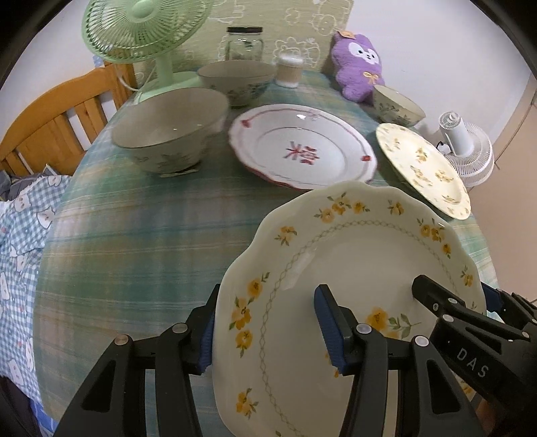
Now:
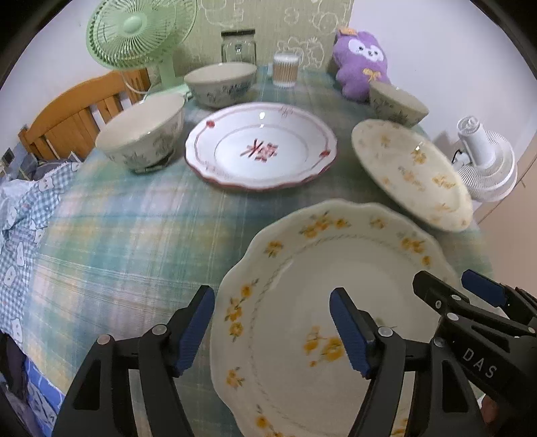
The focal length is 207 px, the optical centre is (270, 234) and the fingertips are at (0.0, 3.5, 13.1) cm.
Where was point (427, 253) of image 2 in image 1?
[446, 241]
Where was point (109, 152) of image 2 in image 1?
[140, 153]
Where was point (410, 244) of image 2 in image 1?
[429, 231]
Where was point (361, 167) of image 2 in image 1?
[392, 170]
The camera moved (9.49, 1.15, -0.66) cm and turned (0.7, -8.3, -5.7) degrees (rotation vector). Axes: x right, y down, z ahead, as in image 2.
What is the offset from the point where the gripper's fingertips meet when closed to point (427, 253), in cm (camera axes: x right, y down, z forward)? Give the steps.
Match in image 1: (446, 241)
Lens distortion: too large to triangulate
Depth by eye ≈ 15.1 cm
Right of the camera ≈ 14.6 cm
Down from the camera ≈ 1.8 cm
From the fingertips = (right, down, depth) − fingertips = (14.6, 1.8, 15.1) − (0.0, 3.5, 13.1) = (14.6, -1.7, 2.0) cm
Between the fingers? no
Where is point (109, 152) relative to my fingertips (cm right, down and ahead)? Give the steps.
Match in image 1: (140, 153)
Lens distortion: too large to triangulate
Depth by eye ≈ 15.8 cm
Right of the camera ≈ -17.2 cm
Down from the camera ≈ -8.7 cm
From the fingertips = (right, down, depth) − fingertips = (-17.2, -8.7, 15.8) − (0.0, 3.5, 13.1) = (-17.2, -12.2, 2.7) cm
Between the fingers? no
